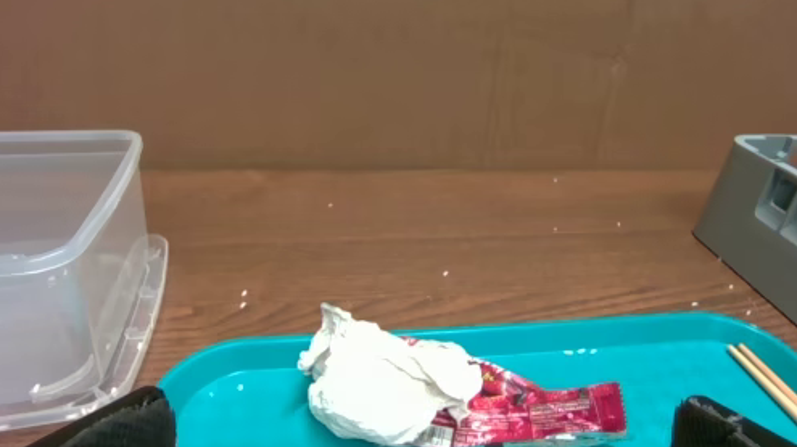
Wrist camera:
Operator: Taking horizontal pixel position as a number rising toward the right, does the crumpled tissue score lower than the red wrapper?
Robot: yes
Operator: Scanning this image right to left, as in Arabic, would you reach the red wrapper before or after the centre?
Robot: before
